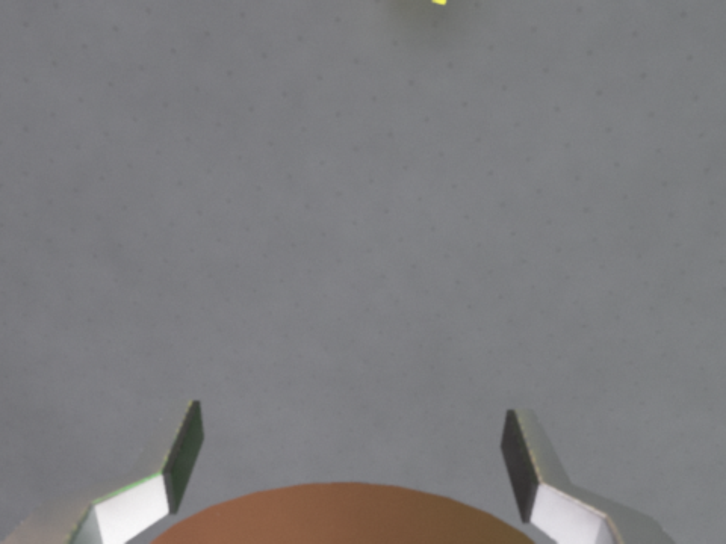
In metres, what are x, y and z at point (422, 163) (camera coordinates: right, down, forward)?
(0.026, -0.047, 0.248)

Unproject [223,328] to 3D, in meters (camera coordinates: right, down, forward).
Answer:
(-0.077, 0.031, 0.316)

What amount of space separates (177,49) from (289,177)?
0.069m

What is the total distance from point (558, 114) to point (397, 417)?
0.199m

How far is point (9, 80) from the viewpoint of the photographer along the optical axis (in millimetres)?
245

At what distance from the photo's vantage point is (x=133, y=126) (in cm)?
25.2

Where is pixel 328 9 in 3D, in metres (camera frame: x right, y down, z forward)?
(-0.013, -0.100, 0.216)

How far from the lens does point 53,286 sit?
0.310 meters

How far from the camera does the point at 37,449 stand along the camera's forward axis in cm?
39.7

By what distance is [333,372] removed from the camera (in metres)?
0.327

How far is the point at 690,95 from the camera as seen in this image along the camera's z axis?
0.221 m

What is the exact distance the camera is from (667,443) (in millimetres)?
334

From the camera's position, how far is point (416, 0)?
21.2 cm

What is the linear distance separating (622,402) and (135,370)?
28.3 cm

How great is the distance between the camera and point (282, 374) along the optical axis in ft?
1.088

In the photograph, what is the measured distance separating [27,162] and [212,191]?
8.7 centimetres
